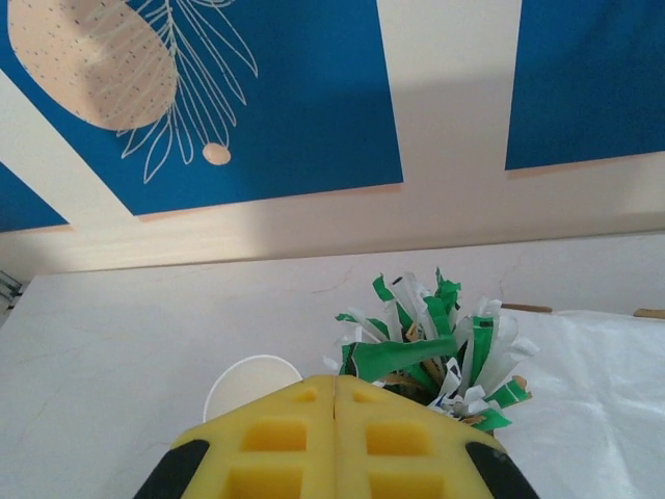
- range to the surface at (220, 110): 18.4 in
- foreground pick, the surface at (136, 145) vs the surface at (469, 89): the surface at (469, 89)
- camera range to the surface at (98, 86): 17.9 in
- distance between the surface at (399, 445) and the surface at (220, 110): 18.2 in
